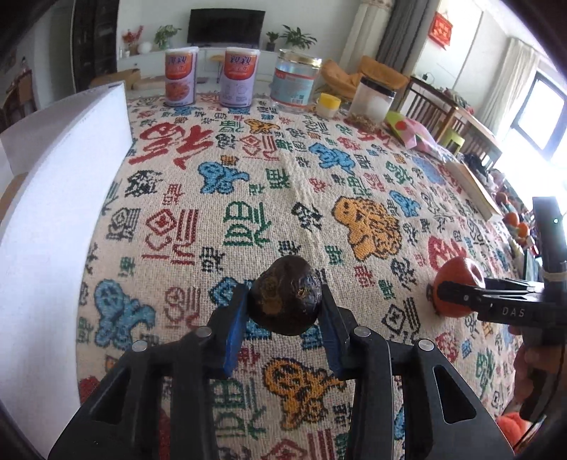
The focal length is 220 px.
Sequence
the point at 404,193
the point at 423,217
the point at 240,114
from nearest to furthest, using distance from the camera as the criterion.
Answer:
1. the point at 423,217
2. the point at 404,193
3. the point at 240,114

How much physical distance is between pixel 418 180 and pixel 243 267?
1.197 feet

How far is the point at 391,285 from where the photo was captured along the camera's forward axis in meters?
0.20

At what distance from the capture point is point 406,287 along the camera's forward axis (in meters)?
0.20

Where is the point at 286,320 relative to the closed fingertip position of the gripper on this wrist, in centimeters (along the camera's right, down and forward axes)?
(0.3, 0.7, -2.9)

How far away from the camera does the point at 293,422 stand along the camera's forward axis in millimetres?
110

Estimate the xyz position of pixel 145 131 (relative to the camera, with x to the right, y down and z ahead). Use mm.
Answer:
(-213, -163, 270)

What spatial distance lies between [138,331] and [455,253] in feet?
1.28

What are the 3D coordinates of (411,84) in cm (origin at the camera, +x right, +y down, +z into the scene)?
(137.3, -158.3, 158.8)

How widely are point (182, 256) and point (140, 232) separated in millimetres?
52

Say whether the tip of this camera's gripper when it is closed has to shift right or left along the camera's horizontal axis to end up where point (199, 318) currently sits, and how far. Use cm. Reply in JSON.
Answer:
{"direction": "left", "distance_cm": 5.9}

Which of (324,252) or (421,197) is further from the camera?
(421,197)

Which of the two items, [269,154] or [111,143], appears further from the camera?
[269,154]

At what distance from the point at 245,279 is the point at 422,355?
140 mm

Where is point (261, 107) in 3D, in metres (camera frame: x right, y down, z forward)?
(-0.038, -0.255, 0.385)

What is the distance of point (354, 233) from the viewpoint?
22.6cm

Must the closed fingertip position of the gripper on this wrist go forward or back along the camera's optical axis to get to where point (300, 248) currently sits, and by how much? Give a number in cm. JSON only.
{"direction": "forward", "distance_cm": 6.9}

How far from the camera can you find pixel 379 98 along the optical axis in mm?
363

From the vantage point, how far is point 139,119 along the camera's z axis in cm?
29.5

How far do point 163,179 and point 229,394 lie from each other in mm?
221

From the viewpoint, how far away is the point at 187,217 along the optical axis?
19.5 cm

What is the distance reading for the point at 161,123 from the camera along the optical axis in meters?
0.29

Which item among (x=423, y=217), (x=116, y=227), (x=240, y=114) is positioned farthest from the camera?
(x=240, y=114)

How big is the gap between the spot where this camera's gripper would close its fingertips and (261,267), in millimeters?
54

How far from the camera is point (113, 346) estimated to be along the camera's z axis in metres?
0.11

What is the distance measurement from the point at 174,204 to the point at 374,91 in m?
0.43

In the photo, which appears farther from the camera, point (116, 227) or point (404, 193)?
point (404, 193)
